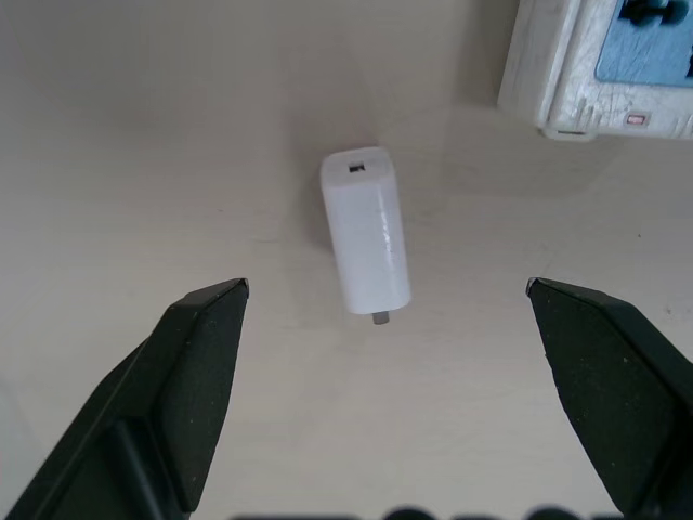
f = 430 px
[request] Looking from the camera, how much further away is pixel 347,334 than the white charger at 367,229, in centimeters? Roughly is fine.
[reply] Looks like 5 centimetres.
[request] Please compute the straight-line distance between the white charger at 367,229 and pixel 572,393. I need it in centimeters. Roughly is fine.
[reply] Just about 8 centimetres.
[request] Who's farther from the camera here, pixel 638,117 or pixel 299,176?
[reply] Pixel 299,176.
